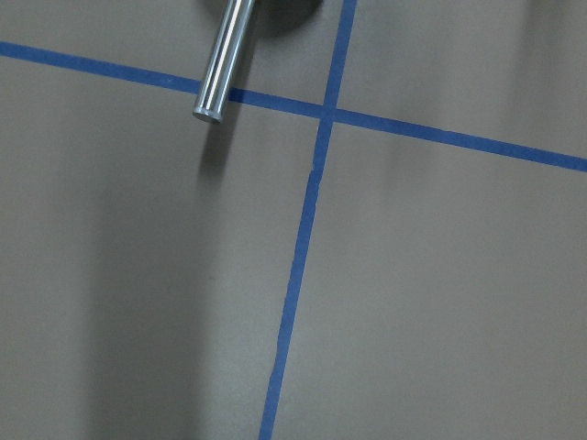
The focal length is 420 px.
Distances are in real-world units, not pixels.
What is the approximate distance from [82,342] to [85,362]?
1.6cm

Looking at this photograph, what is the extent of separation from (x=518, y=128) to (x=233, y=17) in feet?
0.739

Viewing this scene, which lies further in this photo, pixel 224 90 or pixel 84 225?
pixel 84 225

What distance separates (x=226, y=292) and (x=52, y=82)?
0.649ft

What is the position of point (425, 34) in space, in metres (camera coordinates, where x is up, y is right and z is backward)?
(0.137, 0.097, -0.316)

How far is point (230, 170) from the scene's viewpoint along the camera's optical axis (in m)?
0.315

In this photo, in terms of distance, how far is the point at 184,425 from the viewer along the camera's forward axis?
327 mm

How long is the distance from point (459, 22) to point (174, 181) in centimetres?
24.3

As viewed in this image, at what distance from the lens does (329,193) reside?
320 millimetres

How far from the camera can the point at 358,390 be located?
33.2cm

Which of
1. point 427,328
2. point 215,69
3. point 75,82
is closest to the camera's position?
point 215,69

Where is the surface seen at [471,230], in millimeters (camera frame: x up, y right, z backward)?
(-9, 137, -328)

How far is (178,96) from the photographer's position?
310 mm

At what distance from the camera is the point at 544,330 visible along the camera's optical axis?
336 millimetres

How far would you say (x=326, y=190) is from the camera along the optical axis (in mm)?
320

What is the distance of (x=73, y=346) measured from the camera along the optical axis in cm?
31.8

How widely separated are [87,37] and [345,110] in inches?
7.61

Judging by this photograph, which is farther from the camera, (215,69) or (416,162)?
(416,162)

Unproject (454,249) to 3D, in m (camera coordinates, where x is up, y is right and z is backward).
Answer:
(-0.024, 0.124, -0.328)

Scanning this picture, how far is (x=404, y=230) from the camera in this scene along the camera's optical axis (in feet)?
1.066

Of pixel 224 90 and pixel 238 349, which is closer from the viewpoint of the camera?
pixel 224 90

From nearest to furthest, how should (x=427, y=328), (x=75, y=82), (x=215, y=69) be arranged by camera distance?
(x=215, y=69) → (x=75, y=82) → (x=427, y=328)

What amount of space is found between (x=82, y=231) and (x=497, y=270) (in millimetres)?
317
